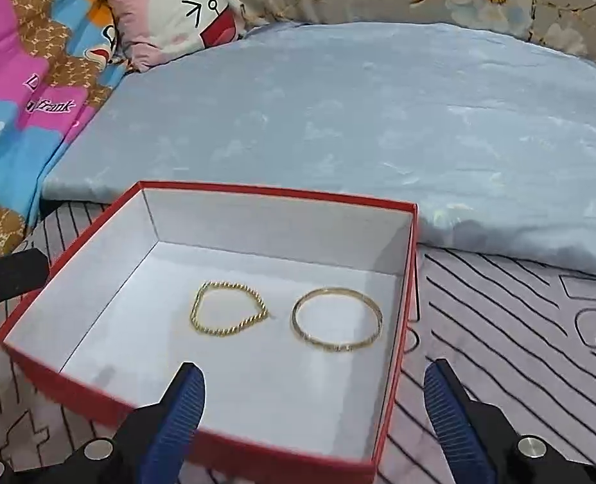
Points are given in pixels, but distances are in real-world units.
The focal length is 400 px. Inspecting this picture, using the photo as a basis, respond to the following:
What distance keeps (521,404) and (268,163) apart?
0.983ft

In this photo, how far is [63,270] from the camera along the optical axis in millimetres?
245

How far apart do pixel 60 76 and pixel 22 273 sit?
614 mm

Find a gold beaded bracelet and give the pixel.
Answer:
[227,315]

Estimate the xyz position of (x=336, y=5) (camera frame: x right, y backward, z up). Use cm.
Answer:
(9.5, -91.4, 62.6)

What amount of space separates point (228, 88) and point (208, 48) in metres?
0.40

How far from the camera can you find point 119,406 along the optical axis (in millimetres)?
158

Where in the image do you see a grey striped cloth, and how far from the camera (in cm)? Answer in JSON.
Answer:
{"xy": [537, 352], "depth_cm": 22.5}

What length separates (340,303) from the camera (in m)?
0.28

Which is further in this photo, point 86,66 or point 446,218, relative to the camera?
point 86,66

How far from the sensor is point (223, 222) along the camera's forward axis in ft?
1.04

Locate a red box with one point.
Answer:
[393, 352]

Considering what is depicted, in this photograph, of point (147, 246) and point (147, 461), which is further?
point (147, 246)

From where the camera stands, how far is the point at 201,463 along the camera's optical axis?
0.18 metres

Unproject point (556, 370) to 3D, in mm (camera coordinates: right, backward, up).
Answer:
(170, -211, -82)

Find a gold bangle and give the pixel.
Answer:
(336, 328)

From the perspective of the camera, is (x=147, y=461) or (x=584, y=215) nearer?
(x=147, y=461)

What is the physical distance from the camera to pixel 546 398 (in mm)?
198

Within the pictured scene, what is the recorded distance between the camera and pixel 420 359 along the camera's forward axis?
9.21 inches

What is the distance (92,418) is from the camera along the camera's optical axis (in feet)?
0.67

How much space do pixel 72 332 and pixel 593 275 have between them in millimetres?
423
